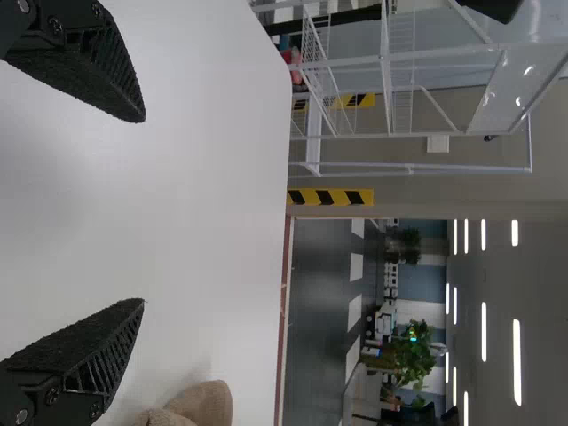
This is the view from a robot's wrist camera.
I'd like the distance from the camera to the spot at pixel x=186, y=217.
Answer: 33.2 cm
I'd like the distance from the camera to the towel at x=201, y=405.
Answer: 33.8 cm
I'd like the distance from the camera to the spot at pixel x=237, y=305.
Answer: 43.3 cm
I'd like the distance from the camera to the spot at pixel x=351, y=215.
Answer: 272.8 cm
